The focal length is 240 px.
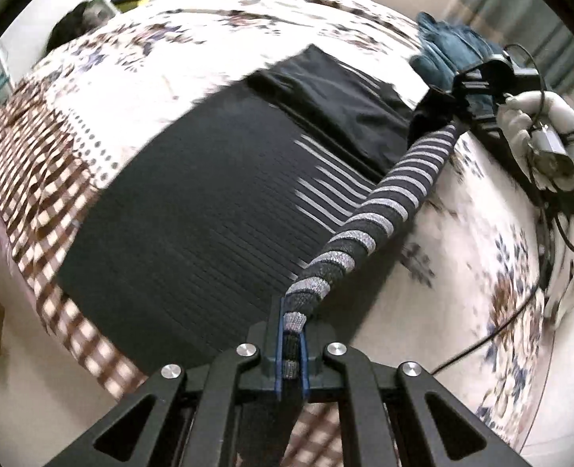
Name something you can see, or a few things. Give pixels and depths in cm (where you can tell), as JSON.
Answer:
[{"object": "crumpled teal cloth", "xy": [452, 48]}, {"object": "white glove", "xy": [523, 123]}, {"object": "bed", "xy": [147, 87], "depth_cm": 25.9}, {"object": "flat dark garment", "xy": [191, 190], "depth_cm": 21.6}, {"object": "long knitted sock", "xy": [388, 194]}, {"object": "thin black cable", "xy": [560, 235]}]

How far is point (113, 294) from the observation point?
16.4cm

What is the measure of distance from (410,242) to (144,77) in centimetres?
44.3

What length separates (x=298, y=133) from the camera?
0.917 feet

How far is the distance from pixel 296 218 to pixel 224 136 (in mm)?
124

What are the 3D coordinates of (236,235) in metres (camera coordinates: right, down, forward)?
(-0.044, 0.002, 0.212)

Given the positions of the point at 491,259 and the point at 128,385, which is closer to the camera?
the point at 128,385

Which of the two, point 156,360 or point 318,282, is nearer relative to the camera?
point 318,282

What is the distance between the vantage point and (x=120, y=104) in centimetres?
23.8

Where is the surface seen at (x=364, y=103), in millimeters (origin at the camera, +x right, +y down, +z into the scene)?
(125, -210, 337)

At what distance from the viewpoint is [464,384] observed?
20.2 cm

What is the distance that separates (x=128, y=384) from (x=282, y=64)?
1.558ft

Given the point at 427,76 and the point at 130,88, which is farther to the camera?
the point at 427,76

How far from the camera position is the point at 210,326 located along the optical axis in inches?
7.02

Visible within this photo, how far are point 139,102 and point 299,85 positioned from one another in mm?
226

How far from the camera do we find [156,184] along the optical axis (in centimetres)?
21.0

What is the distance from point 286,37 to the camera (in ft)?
1.319

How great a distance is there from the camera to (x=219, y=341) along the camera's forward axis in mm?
176
